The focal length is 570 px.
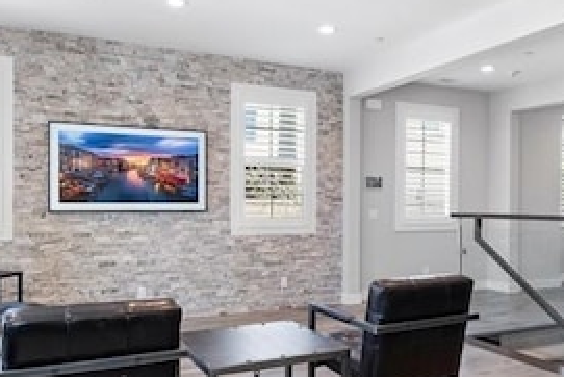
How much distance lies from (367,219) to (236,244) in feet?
5.63

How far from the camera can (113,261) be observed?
233 inches

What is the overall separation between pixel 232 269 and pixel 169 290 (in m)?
0.71

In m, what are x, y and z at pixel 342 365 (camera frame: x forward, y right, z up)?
(2.58, 0.29, -0.81)

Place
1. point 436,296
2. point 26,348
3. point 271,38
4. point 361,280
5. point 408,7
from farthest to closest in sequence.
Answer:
point 361,280 → point 271,38 → point 408,7 → point 436,296 → point 26,348

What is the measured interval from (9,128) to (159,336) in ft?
13.1

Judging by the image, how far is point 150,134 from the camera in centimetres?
601

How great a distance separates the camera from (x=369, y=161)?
7.02 meters

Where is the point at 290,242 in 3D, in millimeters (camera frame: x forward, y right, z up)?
(6655, 122, -640)

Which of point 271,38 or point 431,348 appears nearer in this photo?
point 431,348

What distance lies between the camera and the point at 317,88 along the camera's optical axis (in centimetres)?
678

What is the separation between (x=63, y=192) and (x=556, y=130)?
6478 millimetres

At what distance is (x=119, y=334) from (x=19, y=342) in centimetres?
34

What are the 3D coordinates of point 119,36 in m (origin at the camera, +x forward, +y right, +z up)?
(5.73, -1.56, 1.48)

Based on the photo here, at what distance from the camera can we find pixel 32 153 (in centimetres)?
563

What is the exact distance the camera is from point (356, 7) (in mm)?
4609

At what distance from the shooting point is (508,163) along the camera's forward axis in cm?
748

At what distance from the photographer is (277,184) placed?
6.61 m

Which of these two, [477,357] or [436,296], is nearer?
[436,296]

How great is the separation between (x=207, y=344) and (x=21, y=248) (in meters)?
3.59

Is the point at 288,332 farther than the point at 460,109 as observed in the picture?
No

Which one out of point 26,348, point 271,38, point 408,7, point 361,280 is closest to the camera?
point 26,348

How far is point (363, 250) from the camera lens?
23.1 feet
